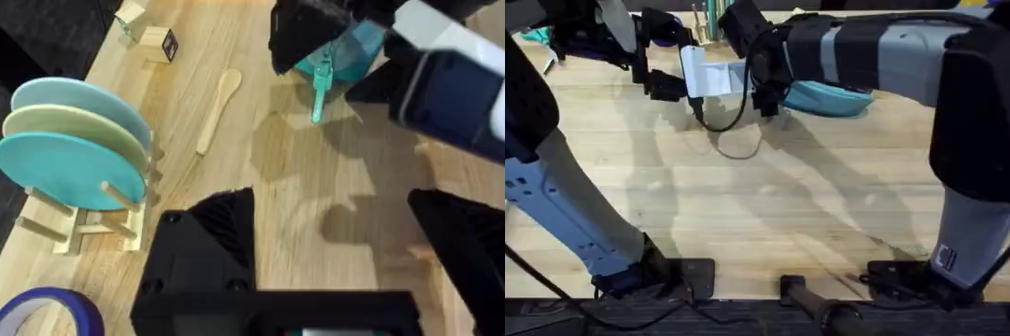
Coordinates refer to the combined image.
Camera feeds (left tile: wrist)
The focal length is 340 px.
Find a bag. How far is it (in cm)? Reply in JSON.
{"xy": [356, 50], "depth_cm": 32.7}
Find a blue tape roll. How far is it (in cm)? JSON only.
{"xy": [39, 313], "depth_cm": 30.7}
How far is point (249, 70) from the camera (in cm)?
39.4
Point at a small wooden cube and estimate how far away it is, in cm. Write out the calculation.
Position in the image: (157, 42)
Opposite edges: (139, 44), (177, 44)
Apparent size = 177 - 139 = 38 px
Real size ~ 4.3 cm
Distance = focal length * real size / apparent size = 340 * 4.3 / 38 = 38.5 cm
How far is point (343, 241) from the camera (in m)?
0.299
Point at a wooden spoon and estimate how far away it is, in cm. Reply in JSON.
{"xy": [216, 111], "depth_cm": 37.1}
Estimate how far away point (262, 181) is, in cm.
33.3
